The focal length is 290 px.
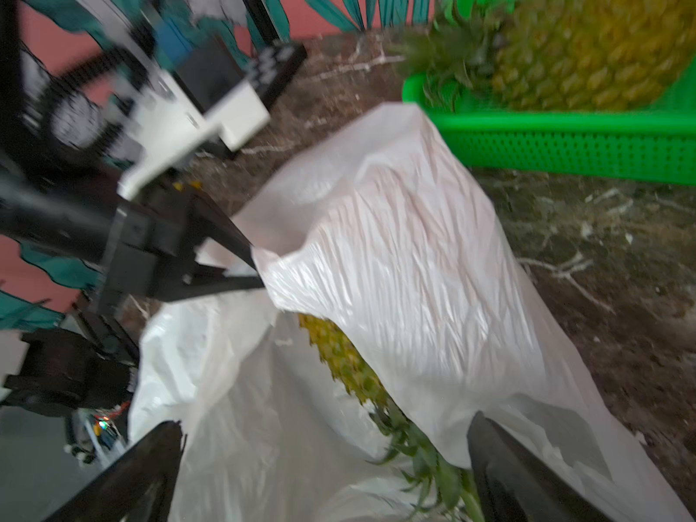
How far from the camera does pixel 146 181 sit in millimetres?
154

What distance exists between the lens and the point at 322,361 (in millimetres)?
321

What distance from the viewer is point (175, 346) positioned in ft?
0.733

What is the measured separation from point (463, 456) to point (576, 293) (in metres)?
0.186

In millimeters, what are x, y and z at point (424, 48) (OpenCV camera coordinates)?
(76, -203, 313)

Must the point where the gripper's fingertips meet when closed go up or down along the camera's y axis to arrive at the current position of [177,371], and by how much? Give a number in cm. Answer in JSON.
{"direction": "down", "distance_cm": 3.1}

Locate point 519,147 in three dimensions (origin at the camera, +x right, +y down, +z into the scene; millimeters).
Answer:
(166, -104, 307)

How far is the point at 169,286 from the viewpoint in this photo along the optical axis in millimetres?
174

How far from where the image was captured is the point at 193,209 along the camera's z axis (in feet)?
0.554

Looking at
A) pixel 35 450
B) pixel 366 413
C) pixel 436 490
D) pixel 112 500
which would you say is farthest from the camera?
pixel 35 450

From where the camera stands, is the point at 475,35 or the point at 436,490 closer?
the point at 436,490

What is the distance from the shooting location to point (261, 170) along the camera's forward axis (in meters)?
0.531

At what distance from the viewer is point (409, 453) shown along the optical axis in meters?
0.258

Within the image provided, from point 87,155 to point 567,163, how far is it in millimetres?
390

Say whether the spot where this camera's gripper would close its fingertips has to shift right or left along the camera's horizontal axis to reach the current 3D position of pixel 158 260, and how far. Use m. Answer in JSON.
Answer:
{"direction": "left", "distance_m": 0.097}

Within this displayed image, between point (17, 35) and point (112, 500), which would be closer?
point (112, 500)

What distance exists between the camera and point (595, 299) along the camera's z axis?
28.0 centimetres

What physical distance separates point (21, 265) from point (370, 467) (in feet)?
2.238

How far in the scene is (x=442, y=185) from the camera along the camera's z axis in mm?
204

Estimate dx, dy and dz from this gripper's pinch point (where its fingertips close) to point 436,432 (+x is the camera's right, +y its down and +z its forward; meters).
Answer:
(0.063, 0.048, 0.095)

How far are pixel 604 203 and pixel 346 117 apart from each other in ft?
1.208

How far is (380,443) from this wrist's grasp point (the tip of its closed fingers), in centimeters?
21.8

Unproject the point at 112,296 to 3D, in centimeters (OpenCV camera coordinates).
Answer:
(-12.5, 1.8, 14.3)

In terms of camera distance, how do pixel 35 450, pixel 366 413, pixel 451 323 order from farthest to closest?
pixel 35 450
pixel 366 413
pixel 451 323

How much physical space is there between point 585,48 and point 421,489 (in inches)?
13.93

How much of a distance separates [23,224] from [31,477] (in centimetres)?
53.7

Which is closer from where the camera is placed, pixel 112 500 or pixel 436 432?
pixel 112 500
